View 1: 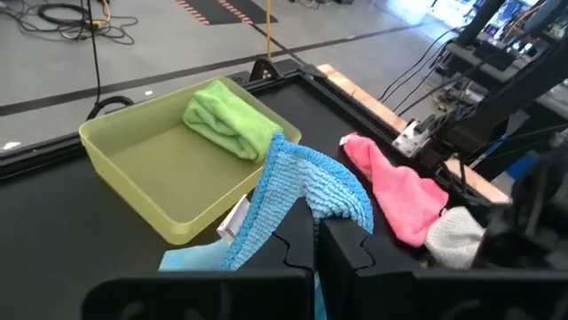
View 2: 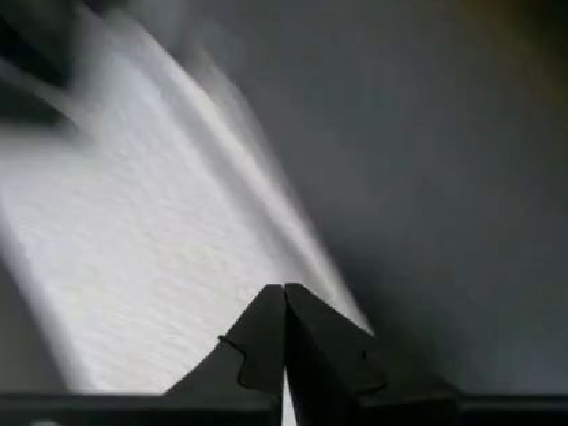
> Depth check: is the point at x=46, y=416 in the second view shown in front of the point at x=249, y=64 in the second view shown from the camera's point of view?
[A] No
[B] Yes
B
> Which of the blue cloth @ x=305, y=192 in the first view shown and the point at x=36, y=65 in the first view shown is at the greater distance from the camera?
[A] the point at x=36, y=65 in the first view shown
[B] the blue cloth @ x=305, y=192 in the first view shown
A
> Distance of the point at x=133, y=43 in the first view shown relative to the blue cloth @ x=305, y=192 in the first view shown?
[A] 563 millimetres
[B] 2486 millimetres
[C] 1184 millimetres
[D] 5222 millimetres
B
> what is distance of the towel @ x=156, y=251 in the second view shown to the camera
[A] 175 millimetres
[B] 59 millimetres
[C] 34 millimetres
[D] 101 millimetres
A
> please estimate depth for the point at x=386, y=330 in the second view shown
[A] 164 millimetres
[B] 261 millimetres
A
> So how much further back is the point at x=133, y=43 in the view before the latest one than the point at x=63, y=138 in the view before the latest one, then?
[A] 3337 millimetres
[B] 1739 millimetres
B
